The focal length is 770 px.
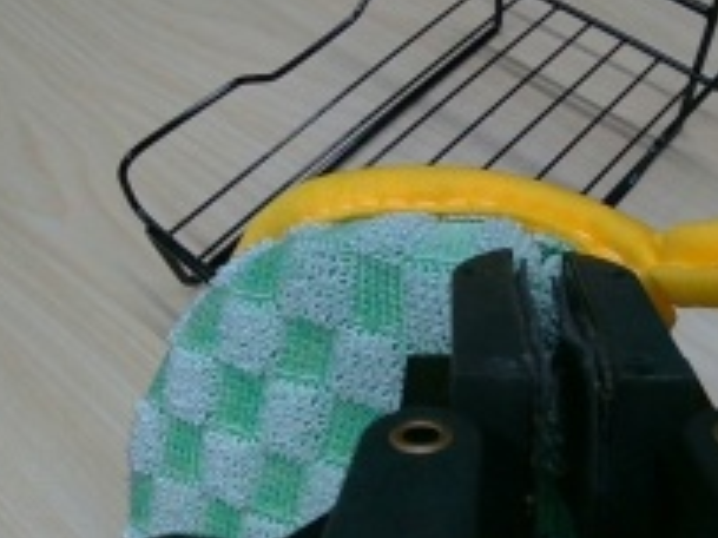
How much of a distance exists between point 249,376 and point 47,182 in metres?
0.274

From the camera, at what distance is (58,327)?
323 millimetres

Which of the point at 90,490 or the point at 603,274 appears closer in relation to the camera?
the point at 603,274

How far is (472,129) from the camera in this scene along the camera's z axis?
0.347m

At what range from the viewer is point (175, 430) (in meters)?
0.135

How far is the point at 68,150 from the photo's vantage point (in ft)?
1.231

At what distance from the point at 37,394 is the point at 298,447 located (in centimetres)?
21.7

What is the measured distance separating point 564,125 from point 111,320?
20.9 centimetres

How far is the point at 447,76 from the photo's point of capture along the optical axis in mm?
368

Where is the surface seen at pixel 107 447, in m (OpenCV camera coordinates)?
(-0.088, 0.064, 0.290)

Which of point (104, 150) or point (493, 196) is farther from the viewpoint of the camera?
point (104, 150)

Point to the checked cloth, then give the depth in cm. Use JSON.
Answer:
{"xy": [302, 376], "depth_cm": 12.1}

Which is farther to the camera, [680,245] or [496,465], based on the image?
[680,245]

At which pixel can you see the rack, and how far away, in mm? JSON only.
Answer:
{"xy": [461, 76], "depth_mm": 367}

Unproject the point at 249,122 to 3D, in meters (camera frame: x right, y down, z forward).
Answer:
(-0.049, -0.068, 0.369)

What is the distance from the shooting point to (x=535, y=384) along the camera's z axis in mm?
76

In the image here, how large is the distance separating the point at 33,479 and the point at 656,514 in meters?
0.263

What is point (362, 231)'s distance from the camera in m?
0.124

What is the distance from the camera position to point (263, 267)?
12.7cm
